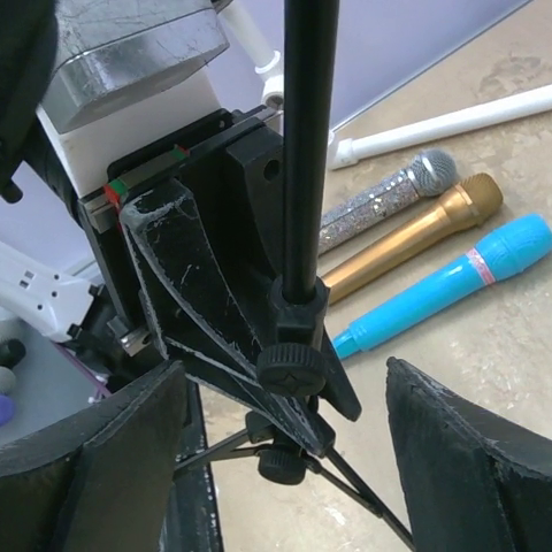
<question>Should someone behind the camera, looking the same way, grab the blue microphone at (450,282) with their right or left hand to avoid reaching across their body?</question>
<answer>right</answer>
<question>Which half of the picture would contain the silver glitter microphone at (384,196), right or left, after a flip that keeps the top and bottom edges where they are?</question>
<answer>left</answer>
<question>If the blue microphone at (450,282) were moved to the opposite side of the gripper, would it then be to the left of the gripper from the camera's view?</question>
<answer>yes</answer>
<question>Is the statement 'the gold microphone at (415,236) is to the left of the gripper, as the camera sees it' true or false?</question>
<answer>false</answer>
